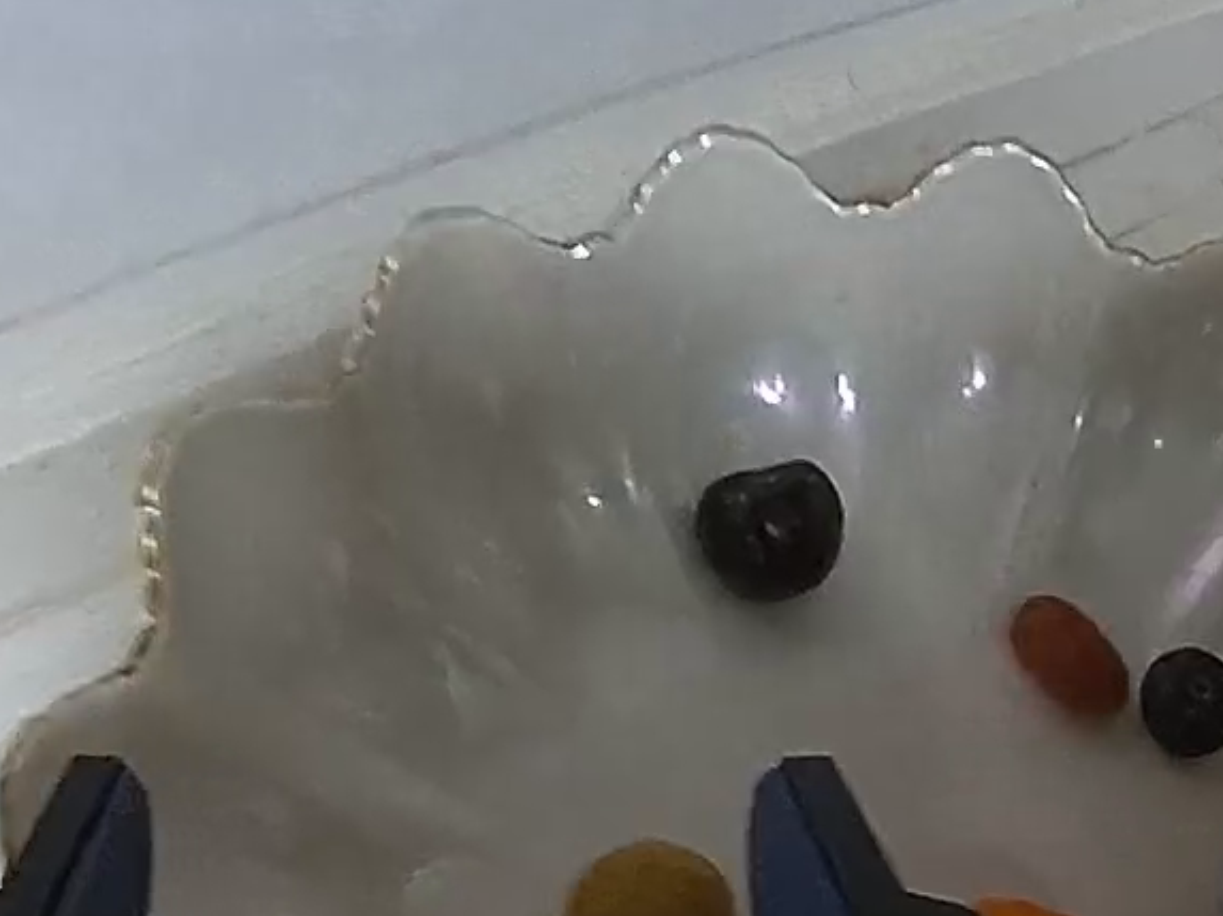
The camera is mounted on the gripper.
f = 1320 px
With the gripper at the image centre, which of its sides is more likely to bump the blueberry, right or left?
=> Right
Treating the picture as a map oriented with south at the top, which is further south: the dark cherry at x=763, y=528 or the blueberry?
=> The dark cherry
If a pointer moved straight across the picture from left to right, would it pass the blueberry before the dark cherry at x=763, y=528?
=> No
